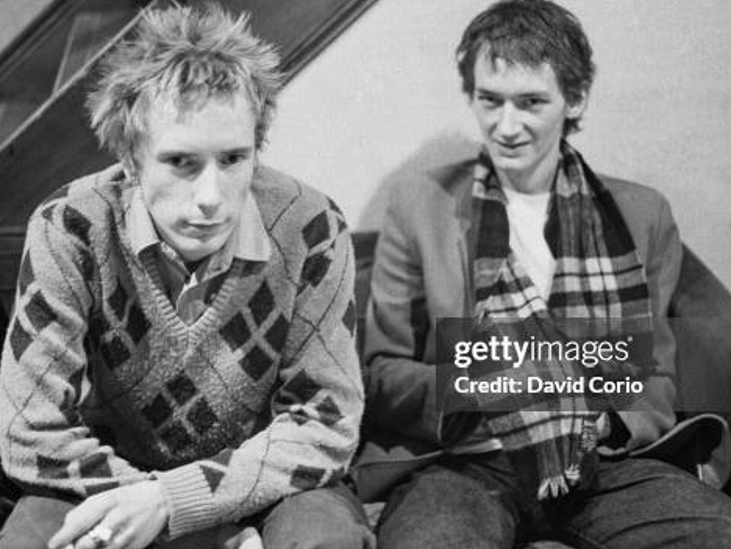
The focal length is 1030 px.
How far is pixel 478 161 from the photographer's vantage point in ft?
5.22

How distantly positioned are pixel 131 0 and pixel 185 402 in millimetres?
1061

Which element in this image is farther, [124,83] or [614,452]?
[614,452]

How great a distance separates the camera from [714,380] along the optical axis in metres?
1.51

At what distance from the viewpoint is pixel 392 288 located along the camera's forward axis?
1623 mm

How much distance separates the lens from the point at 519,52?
146 centimetres

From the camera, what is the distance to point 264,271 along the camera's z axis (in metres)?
1.38

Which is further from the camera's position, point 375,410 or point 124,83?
point 375,410

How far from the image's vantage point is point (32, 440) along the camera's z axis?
4.15 feet

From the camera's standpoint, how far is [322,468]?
1358 millimetres

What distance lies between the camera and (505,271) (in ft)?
5.00

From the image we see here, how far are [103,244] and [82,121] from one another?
373mm

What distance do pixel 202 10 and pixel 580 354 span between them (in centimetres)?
69

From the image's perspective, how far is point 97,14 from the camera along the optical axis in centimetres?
199

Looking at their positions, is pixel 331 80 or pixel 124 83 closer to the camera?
pixel 124 83

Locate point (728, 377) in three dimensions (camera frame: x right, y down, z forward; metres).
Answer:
(0.52, 0.15, 1.50)

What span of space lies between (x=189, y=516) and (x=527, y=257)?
0.62 m

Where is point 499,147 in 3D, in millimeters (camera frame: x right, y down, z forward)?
(197, -186, 1519)

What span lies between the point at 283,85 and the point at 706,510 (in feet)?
2.70

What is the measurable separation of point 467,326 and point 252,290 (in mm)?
338

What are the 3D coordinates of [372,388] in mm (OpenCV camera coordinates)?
(11, 175, 1589)
